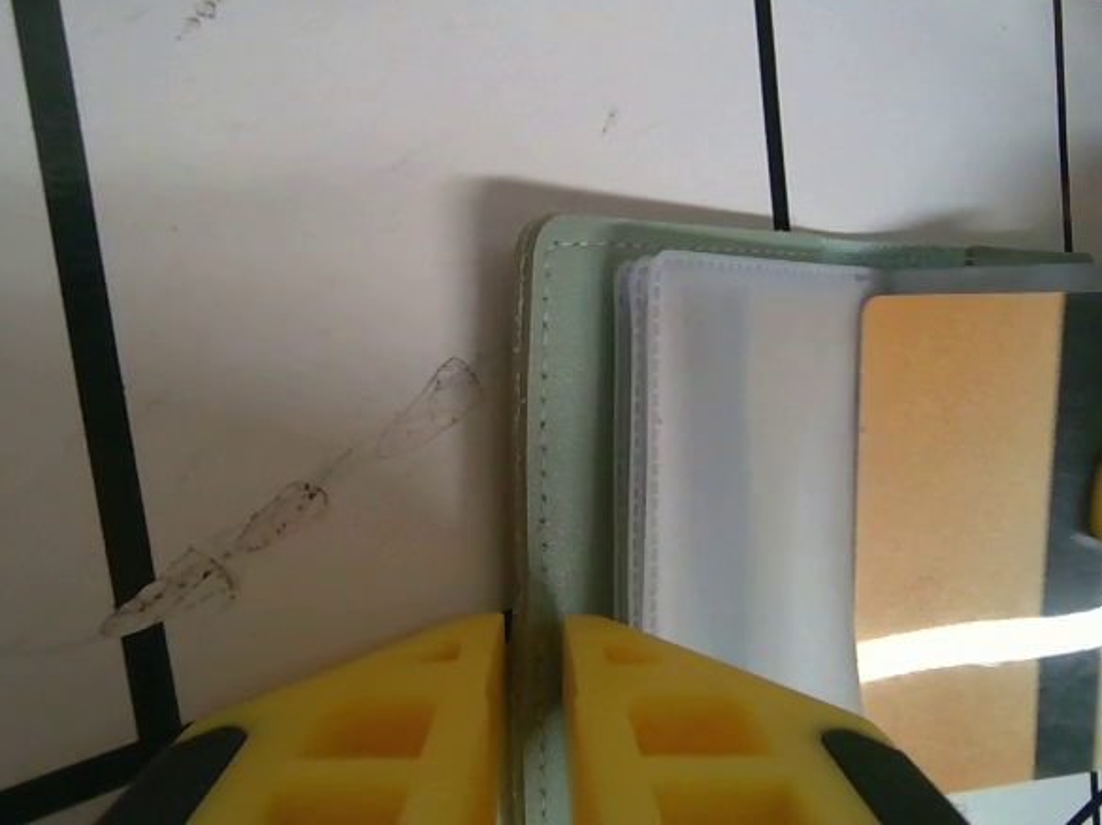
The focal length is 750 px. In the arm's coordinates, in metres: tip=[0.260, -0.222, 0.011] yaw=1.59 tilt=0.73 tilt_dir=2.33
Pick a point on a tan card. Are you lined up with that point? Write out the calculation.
Tan card: at (952, 486)
Where the gripper would land if lowered straight down: (535, 648)
Gap right in the picture ~ 0.070 m
Gap up in the picture ~ 0.017 m
Picture right, in the arm's axes = (cos(yaw), sin(yaw)) = (cos(1.59), sin(1.59)) = (-0.019, 1.000)
Picture up, in the arm's axes = (-sin(yaw), cos(yaw)) = (-1.000, -0.019)
Move = gap right * picture right + gap up * picture up = 0.070 * (-0.019, 1.000) + 0.017 * (-1.000, -0.019) = (-0.018, 0.070) m
New position = tip + move = (0.260, -0.222) + (-0.018, 0.070) = (0.242, -0.152) m
Length of the move = sqrt((-0.018)**2 + 0.070**2) = 0.072 m
Lined up (within 0.02 m)? 0.072 >= 0.02, so no
